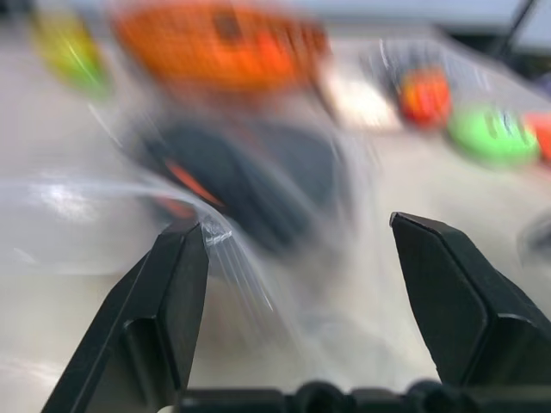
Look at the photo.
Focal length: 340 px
[INFO] camera range to the surface at (367, 97) (centimeters): 47.2
[INFO] farther from camera (the surface at (165, 380) vs the surface at (380, 109)): surface at (380, 109)
[INFO] camera depth of the surface at (146, 317) (centimeters): 6.0
[INFO] camera range to the surface at (158, 336) (centimeters): 6.2
